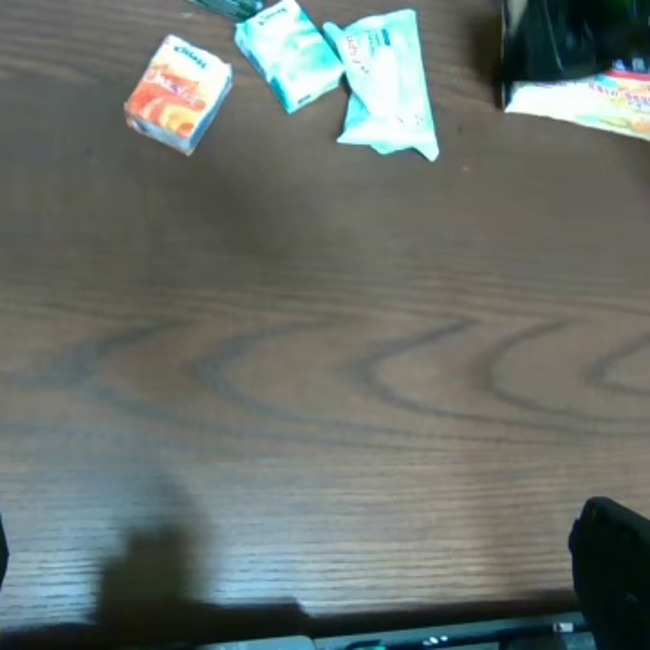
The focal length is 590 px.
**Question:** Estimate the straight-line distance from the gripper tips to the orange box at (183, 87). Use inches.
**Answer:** The straight-line distance between the gripper tips and the orange box at (183, 87) is 15 inches.

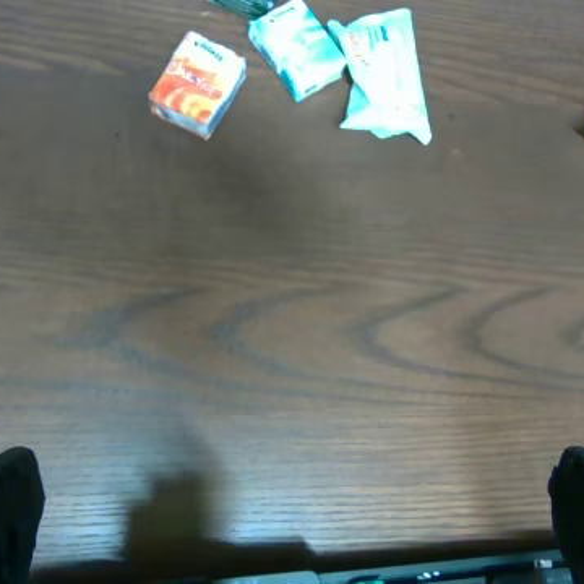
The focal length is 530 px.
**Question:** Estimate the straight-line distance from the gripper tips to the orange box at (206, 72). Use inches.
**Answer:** The straight-line distance between the gripper tips and the orange box at (206, 72) is 15 inches.

